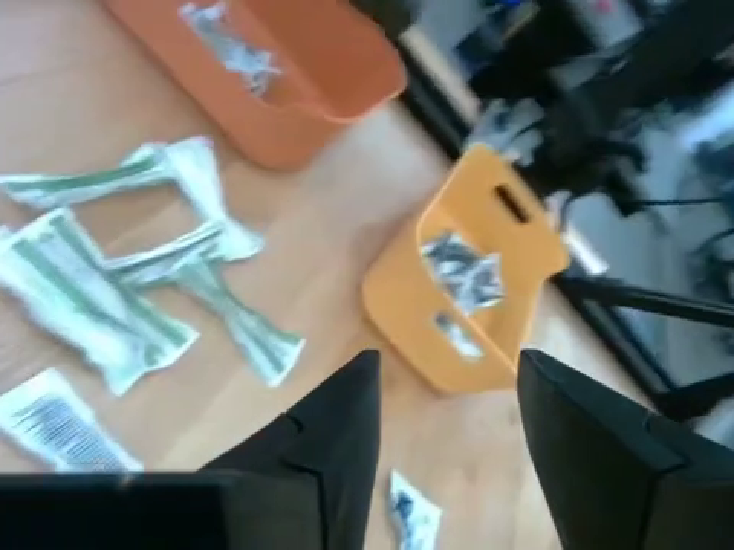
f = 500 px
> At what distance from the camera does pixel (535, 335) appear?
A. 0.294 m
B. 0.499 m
B
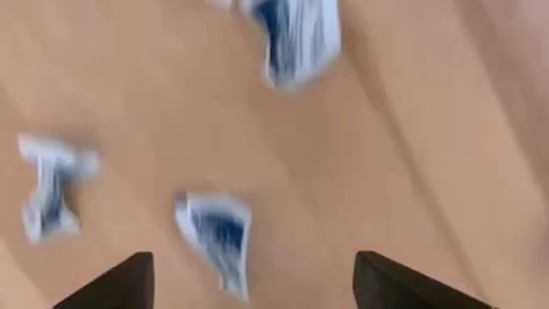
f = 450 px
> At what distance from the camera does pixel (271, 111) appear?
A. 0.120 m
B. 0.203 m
B
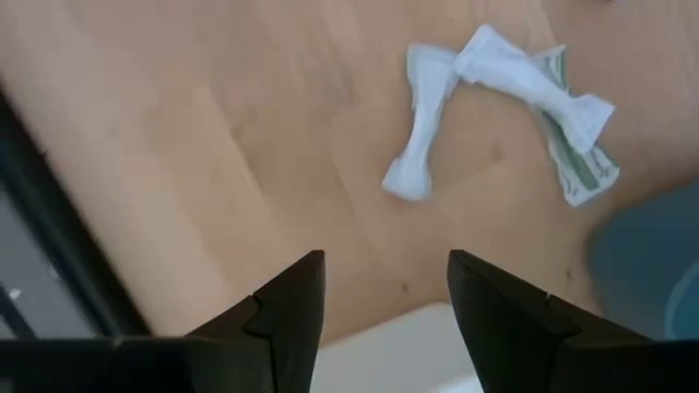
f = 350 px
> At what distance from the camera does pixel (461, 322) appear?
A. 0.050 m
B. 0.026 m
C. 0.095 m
C
